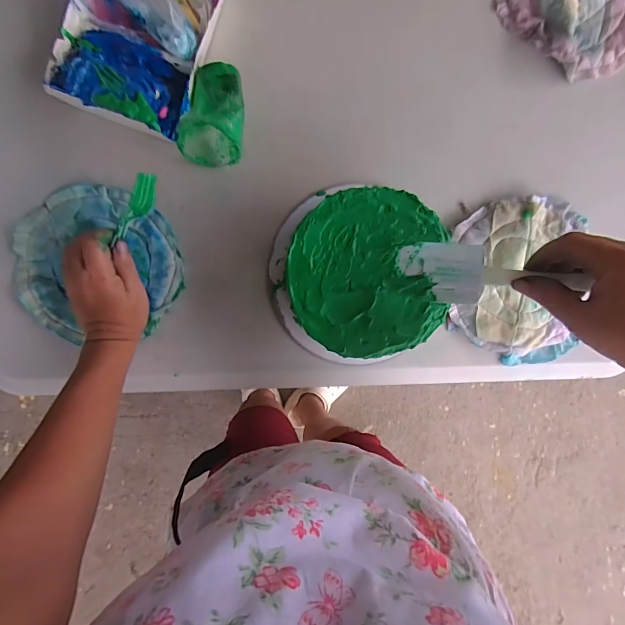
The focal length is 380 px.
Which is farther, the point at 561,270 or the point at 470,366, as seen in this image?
the point at 470,366

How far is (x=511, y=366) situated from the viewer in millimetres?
436

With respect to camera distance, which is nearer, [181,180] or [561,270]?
[561,270]

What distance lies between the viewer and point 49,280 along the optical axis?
410mm

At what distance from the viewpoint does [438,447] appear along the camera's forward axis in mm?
1179

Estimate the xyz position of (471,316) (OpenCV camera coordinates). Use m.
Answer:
(0.174, 0.004, 0.419)

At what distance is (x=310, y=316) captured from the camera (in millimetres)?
344

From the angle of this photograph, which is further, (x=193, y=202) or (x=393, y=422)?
(x=393, y=422)

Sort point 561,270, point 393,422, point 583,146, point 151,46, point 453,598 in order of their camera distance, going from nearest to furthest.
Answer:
point 453,598
point 561,270
point 151,46
point 583,146
point 393,422

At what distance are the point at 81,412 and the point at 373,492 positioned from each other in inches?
9.96

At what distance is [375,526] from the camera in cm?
24.8

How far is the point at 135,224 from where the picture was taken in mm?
407

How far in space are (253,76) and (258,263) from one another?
0.198 m

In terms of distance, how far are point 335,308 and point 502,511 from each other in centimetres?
120.5

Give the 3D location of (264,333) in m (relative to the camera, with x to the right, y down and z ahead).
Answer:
(-0.053, 0.024, 0.426)

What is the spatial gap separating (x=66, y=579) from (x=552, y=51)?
0.629 m

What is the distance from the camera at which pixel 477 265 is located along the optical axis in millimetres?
296

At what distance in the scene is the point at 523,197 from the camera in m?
0.414

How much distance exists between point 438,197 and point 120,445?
113.3 cm

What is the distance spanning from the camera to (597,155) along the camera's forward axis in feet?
1.394

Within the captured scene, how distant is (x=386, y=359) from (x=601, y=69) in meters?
0.388

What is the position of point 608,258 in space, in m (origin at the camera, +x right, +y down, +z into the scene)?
(0.188, -0.035, 0.243)

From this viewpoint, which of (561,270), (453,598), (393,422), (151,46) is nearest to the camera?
(453,598)
